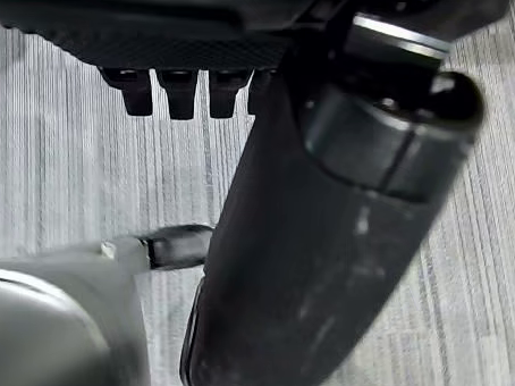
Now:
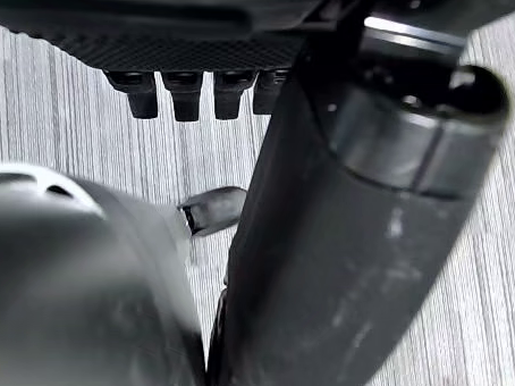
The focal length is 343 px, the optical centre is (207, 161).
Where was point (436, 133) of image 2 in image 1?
moved
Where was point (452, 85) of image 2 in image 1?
on the gripper
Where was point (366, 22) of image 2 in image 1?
moved
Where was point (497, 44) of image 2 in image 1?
out of view
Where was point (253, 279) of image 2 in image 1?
on the gripper
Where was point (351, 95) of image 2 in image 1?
on the gripper
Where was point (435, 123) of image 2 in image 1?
moved
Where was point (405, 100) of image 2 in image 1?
on the gripper
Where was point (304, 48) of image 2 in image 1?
on the gripper
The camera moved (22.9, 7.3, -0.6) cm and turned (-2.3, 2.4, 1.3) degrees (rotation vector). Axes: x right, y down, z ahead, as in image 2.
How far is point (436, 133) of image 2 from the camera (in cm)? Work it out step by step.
In image 1: it moved, so can't triangulate
Depth ≈ 4.3 cm
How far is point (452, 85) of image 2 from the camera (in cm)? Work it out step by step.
In image 1: it moves with the camera, so can't triangulate
Depth ≈ 5.1 cm
